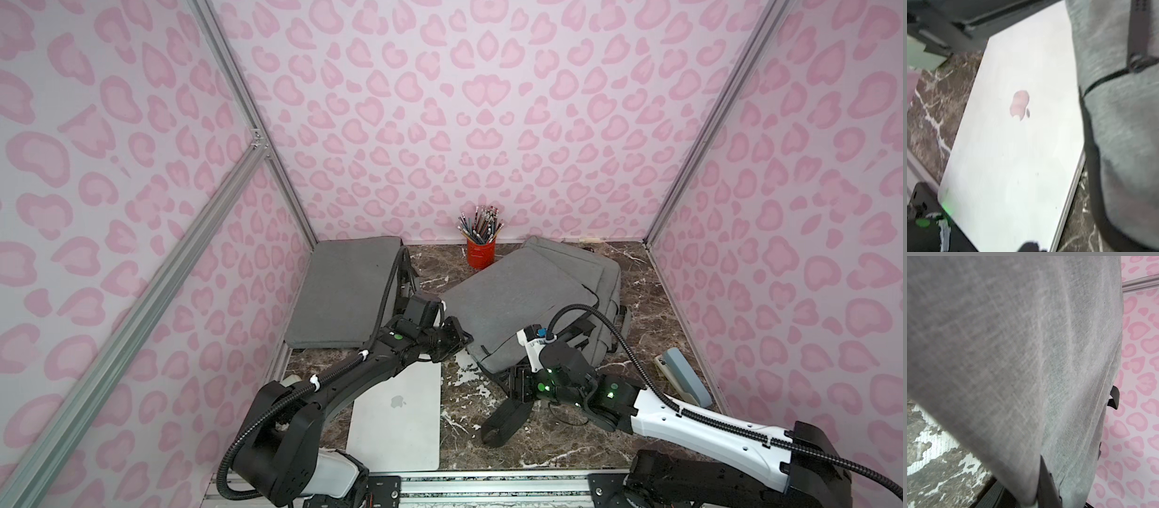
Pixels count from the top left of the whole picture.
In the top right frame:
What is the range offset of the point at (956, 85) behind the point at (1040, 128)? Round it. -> 18 cm.
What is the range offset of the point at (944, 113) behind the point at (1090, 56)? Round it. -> 41 cm.
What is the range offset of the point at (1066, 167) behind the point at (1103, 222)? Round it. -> 19 cm.
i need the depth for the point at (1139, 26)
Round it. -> 12 cm.
